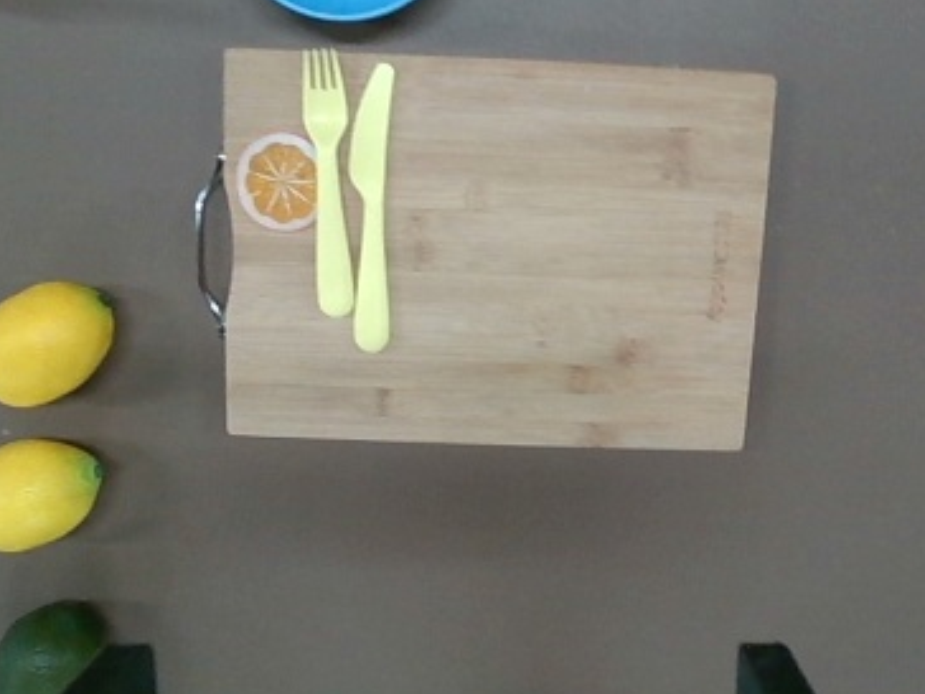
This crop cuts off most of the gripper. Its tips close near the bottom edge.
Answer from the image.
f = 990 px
Q1. Please report the up or down distance, in the wrist camera image, between the gripper's pointing line and the cutting board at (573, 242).
A1. Up: 0.054 m.

Q2. If the end effector travels 0.9 m straight along where it's pointed, does it stop short of the cutting board?
A2. No.

Q3. The cutting board is on the left or the right of the end effector?
A3. Right.

